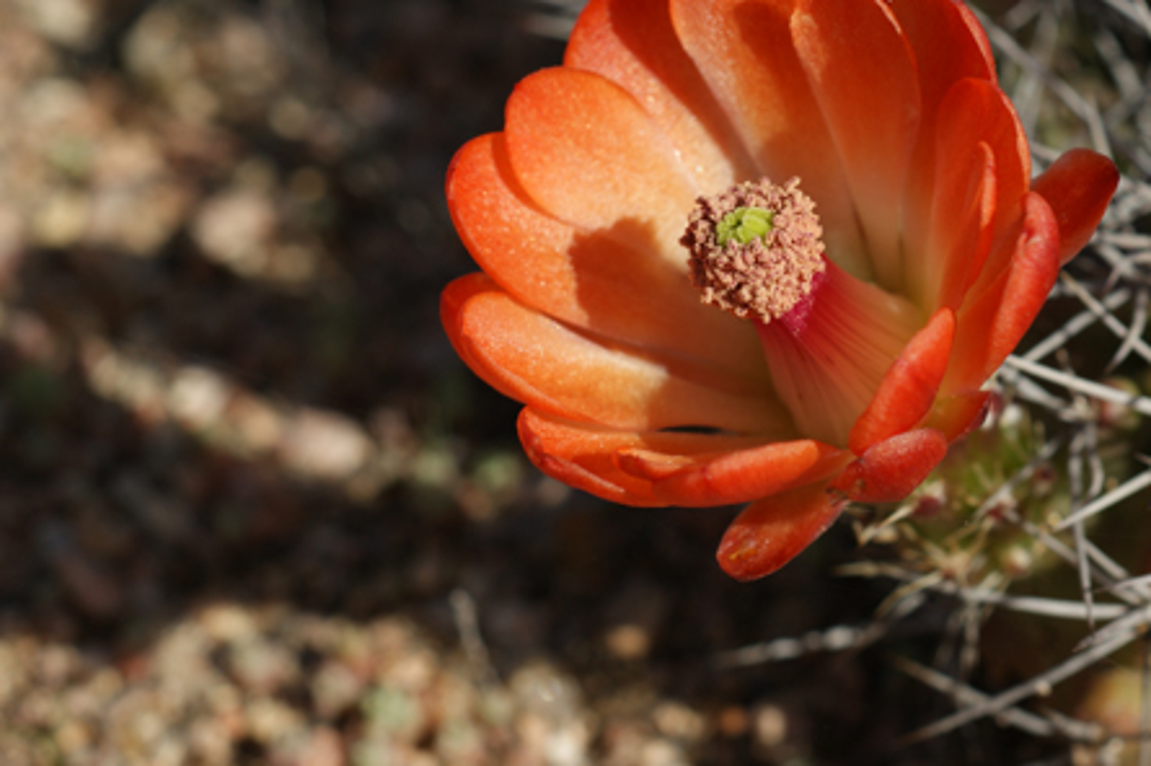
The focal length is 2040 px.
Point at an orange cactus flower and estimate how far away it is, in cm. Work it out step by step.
Pixel: (759, 241)
Opposite edges: (495, 386), (1007, 107)
Size in the image = √((1007 − 495)² + (386 − 107)²) = 583 px
Real size ≈ 4.1 cm
Depth = focal length × real size ÷ size in the image = 2040 × 4.1 ÷ 583 = 14.3 cm
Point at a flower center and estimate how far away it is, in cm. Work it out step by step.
Pixel: (797, 304)
Opposite edges: (720, 195), (867, 404)
Size in the image = √((867 − 720)² + (404 − 195)²) = 256 px
Real size ≈ 1.8 cm
Depth = focal length × real size ÷ size in the image = 2040 × 1.8 ÷ 256 = 14.3 cm
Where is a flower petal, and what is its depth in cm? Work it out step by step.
Pixel: (588, 371)
Opposite edges: (443, 319), (785, 433)
Size in the image = √((785 − 443)² + (433 − 319)²) = 360 px
Real size ≈ 2.5 cm
Depth = focal length × real size ÷ size in the image = 2040 × 2.5 ÷ 360 = 14.2 cm
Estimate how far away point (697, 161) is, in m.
0.15
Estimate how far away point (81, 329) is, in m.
0.23
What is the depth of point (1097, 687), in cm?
16.1
